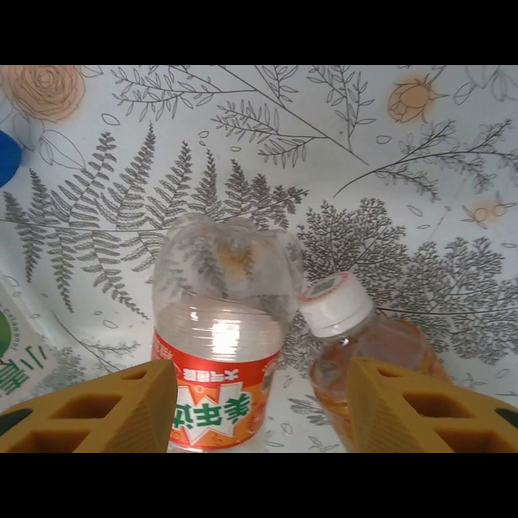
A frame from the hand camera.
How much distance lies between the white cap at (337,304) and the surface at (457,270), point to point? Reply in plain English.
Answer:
roughly 0.081 metres
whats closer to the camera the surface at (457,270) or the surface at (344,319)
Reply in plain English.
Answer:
the surface at (344,319)
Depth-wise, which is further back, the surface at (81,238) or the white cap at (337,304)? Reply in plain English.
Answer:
The surface at (81,238) is deeper.
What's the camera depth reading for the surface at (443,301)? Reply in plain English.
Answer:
Depth: 0.171 metres.
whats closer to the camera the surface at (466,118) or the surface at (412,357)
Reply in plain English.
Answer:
The surface at (412,357) is closest.
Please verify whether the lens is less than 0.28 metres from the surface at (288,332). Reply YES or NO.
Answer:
YES
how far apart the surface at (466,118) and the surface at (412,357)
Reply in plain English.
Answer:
Straight line: 0.114 metres.
